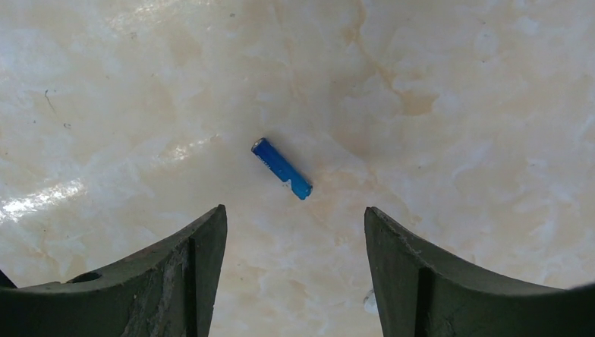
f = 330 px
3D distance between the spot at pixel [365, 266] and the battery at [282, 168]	97 millimetres
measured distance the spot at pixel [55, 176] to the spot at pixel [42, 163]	9 millimetres
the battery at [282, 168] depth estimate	189 millimetres
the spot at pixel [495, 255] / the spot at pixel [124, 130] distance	255 millimetres
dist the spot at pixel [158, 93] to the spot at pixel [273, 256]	123 millimetres
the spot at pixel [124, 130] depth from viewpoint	178 millimetres
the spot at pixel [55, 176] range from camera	187 millimetres
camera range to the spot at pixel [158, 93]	171 millimetres
